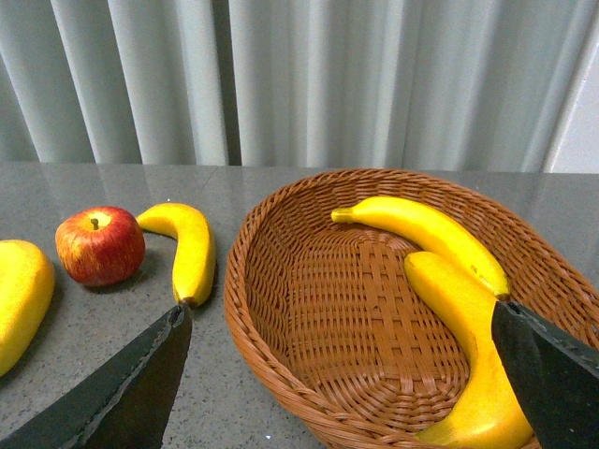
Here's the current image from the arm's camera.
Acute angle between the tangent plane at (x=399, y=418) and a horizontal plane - 4°
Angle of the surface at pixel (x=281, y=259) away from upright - 39°
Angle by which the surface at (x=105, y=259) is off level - 82°
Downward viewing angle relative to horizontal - 30°
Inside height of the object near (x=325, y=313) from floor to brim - 5.5 centimetres
